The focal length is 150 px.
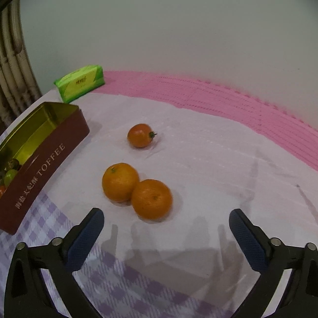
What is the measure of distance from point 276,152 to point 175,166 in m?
0.163

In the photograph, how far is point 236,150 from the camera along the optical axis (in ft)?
0.626

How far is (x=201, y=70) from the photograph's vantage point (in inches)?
12.60

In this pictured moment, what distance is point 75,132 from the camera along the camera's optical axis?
0.213 metres

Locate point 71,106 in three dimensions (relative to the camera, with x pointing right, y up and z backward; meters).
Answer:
(-0.151, 0.091, -0.219)

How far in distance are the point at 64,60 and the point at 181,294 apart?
0.878m

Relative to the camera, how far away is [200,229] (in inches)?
5.25

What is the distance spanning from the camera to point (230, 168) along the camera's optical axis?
0.570 feet

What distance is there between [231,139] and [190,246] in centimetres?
15.8

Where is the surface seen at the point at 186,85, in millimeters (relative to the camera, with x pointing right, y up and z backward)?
(62, 174, -323)

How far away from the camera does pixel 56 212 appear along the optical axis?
0.492 ft

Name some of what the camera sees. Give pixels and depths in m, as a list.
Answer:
- tin (50,156): 0.179 m
- small orange tomato (140,135): 0.191 m

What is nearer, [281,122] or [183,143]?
[183,143]

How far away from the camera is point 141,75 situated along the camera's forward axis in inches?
15.27

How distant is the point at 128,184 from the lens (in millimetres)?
140

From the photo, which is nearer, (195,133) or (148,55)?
(195,133)

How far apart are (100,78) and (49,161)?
292mm

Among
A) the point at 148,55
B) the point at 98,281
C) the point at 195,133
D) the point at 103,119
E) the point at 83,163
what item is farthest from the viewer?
the point at 148,55
